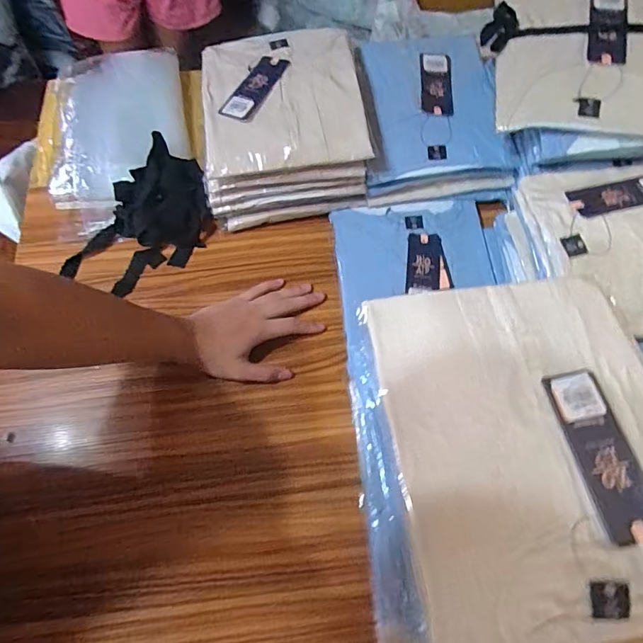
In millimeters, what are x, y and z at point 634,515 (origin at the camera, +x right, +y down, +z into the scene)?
(213, 132, 312)

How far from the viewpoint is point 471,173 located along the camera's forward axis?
63.8 centimetres

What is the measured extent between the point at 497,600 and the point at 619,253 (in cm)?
37.1

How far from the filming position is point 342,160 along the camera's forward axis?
0.580 m

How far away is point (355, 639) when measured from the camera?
0.470 meters

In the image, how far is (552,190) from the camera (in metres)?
0.529

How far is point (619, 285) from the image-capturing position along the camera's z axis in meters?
0.474

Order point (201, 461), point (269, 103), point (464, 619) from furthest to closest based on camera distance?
point (269, 103) → point (201, 461) → point (464, 619)

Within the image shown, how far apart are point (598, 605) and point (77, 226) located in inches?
28.18

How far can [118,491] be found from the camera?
528 mm

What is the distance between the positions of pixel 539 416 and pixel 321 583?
11.99 inches

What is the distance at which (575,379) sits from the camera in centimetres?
35.6

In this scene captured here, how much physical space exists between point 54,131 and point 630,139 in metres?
0.804

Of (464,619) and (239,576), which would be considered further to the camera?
(239,576)

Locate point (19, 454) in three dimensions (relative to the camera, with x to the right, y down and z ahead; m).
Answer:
(-0.354, 0.155, 0.537)

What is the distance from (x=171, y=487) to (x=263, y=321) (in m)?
0.221

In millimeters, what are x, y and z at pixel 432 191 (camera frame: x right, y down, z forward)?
(158, -185, 654)

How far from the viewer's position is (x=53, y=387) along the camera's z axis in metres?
0.573

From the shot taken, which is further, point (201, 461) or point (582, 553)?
point (201, 461)

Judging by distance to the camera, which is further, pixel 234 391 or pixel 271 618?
pixel 234 391

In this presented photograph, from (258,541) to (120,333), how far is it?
0.270m

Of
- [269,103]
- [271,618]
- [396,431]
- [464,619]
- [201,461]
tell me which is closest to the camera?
[464,619]

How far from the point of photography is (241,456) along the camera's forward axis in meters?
0.544
